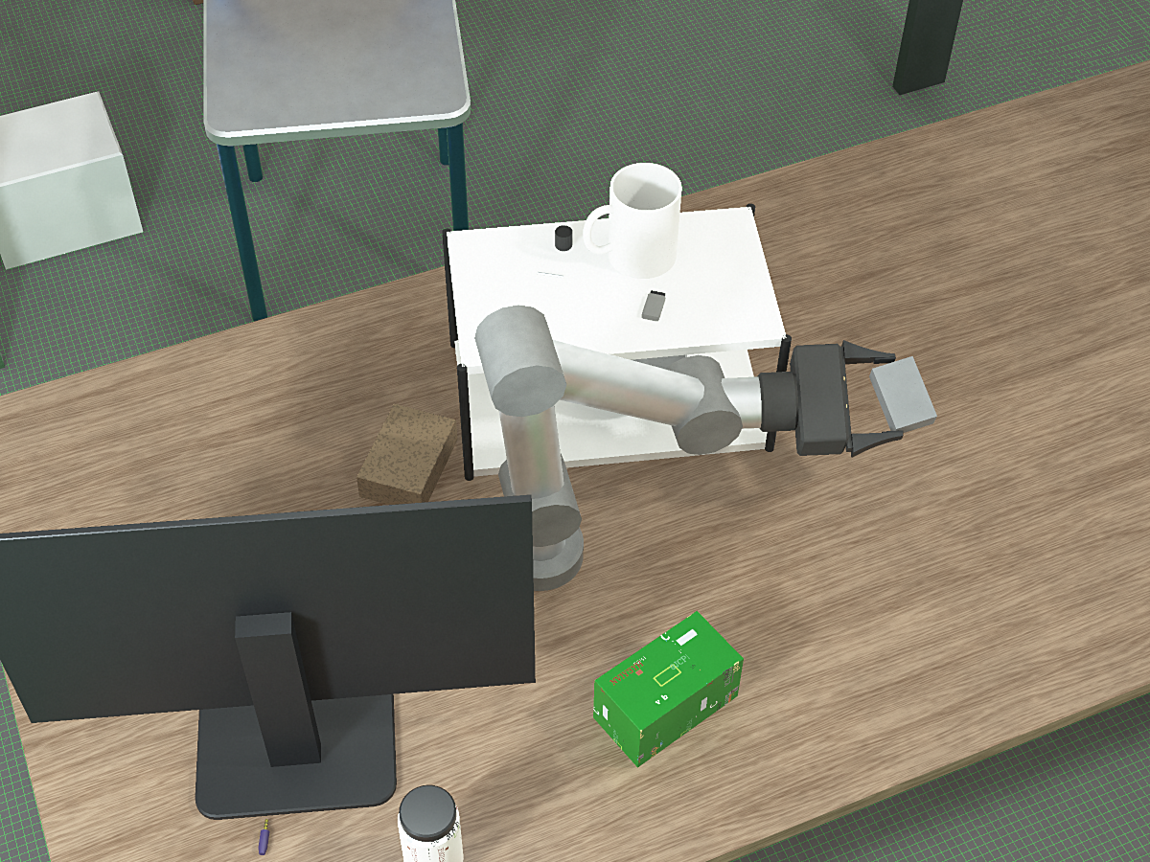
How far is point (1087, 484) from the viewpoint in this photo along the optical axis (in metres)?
2.155

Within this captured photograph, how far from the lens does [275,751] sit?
1860 mm

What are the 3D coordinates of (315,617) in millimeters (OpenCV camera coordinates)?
(-260, 187, 1710)

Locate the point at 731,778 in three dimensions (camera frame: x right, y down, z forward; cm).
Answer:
(17.4, 38.6, 189.4)

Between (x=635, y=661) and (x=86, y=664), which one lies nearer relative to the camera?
(x=86, y=664)

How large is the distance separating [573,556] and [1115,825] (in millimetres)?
1033

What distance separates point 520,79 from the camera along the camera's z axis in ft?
11.714

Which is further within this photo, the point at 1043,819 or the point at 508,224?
the point at 508,224

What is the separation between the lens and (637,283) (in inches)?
81.72

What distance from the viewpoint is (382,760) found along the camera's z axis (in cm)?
189.3

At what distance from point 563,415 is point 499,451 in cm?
10.0

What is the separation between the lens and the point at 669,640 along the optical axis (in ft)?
6.255

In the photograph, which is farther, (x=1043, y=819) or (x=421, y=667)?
(x=1043, y=819)

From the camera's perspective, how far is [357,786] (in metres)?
1.873

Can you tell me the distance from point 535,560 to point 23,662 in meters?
0.603

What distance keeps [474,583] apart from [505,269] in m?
0.530

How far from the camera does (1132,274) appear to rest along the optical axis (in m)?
2.386
